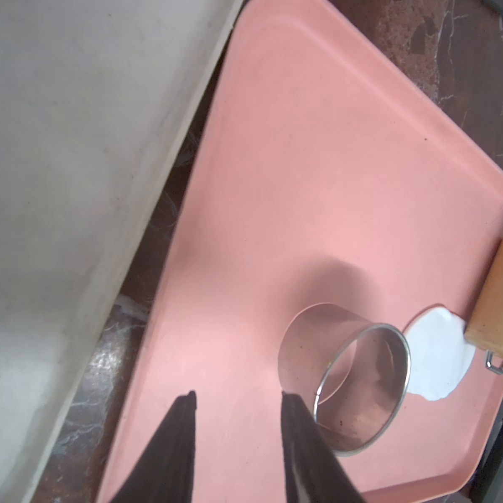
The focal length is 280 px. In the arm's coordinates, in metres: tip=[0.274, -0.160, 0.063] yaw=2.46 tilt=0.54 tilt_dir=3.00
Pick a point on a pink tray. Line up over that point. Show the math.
Pink tray: at (349, 205)
Where the gripper would land: (192, 343)
Gap right in the picture ≈ 0.098 m
Gap up in the picture ≈ 0.059 m
Picture right, in the arm's axes = (cos(yaw), sin(yaw)) = (cos(2.46), sin(2.46)) = (-0.777, 0.630)
Picture up, in the arm's axes = (-sin(yaw), cos(yaw)) = (-0.630, -0.777)
Move = gap right * picture right + gap up * picture up = 0.098 * (-0.777, 0.630) + 0.059 * (-0.630, -0.777) = (-0.113, 0.016) m
New position = tip + move = (0.274, -0.160) + (-0.113, 0.016) = (0.161, -0.144) m
Length of the move = sqrt((-0.113)^2 + 0.016^2) = 0.114 m
Lined up before the move (within 0.02 m)? 0.114 >= 0.02, so no
